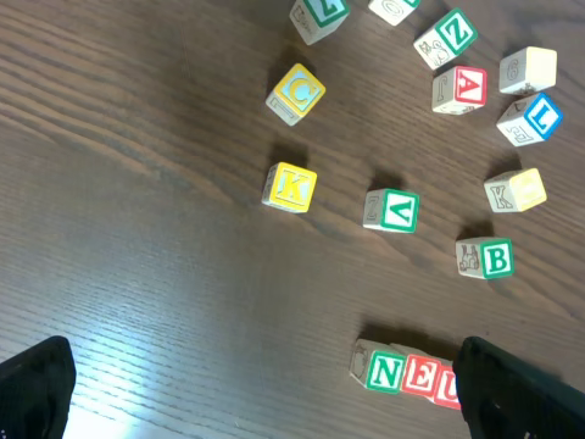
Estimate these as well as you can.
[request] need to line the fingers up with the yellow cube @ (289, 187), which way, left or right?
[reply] Right!
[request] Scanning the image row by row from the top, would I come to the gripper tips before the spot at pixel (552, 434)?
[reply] Yes.
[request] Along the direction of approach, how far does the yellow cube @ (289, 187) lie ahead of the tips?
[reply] 7.8 inches ahead.
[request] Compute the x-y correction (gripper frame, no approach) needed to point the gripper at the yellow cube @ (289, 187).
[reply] Shift 0.8 inches right and 1.3 inches down.
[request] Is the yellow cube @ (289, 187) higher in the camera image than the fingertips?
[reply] Yes.
